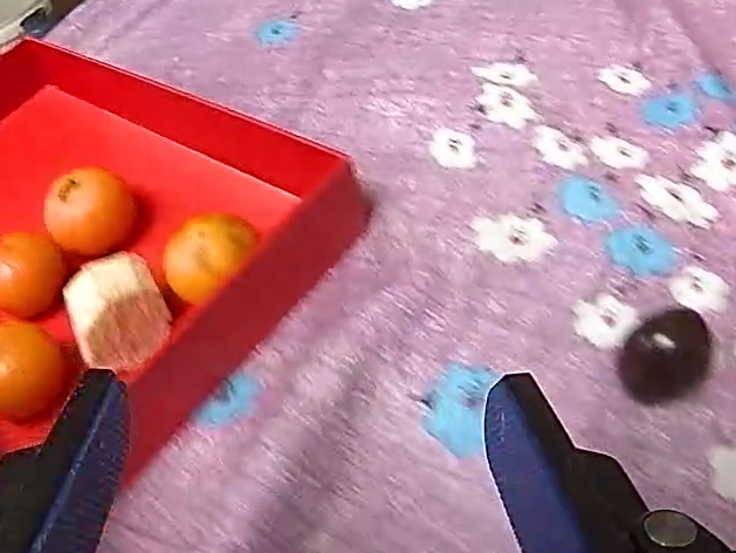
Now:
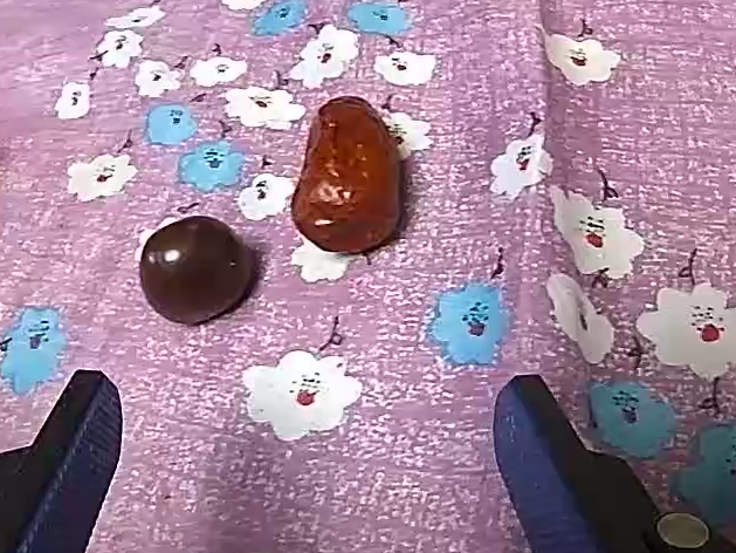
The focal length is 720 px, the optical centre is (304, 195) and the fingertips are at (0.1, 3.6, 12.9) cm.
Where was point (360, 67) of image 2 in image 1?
out of view
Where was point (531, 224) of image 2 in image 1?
out of view
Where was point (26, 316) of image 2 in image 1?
[454, 373]
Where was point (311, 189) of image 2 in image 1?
out of view
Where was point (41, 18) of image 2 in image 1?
[380, 48]
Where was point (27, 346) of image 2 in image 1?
[460, 405]
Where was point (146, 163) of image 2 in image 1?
[566, 234]
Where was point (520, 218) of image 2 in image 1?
out of view
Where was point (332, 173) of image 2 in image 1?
out of view
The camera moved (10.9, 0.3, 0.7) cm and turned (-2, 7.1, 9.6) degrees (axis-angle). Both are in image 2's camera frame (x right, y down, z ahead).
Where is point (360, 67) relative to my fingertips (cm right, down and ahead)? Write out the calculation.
Same point in image 1: out of view, so can't triangulate
Depth by eye ≈ 22.0 cm
Right of the camera = (x − centre x) × depth ÷ focal length = (360 − 304) × 22.0 ÷ 720 = 1.7 cm
Down from the camera = (y − centre y) × depth ÷ focal length = (67 − 195) × 22.0 ÷ 720 = -3.9 cm
Offset = (right, down, depth) − fingertips = (1.7, -3.9, 22.0) − (0.1, 3.6, 12.9) = (1.6, -7.5, 9.1) cm
Between the fingers? no
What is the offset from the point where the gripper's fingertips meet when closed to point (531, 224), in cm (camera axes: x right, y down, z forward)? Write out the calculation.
Same point in image 1: out of view, so can't triangulate
Depth by eye ≈ 15.4 cm
Right of the camera = (x − centre x) × depth ÷ focal length = (531 − 304) × 15.4 ÷ 720 = 4.9 cm
Down from the camera = (y − centre y) × depth ÷ focal length = (224 − 195) × 15.4 ÷ 720 = 0.6 cm
Offset = (right, down, depth) − fingertips = (4.9, 0.6, 15.4) − (0.1, 3.6, 12.9) = (4.8, -3.0, 2.5) cm
Between the fingers? no
